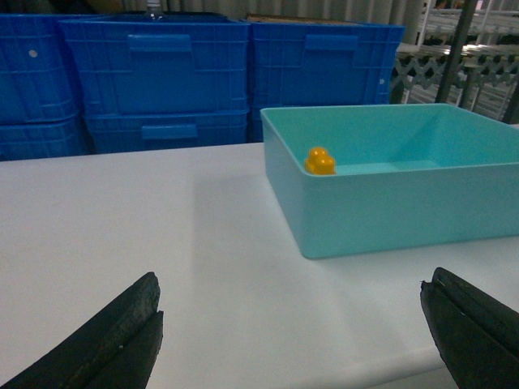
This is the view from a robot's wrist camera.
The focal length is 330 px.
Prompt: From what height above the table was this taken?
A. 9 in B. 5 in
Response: A

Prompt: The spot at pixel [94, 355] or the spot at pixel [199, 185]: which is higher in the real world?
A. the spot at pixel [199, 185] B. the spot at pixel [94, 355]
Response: B

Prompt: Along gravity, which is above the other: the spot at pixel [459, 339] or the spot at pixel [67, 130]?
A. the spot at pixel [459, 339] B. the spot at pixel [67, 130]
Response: A

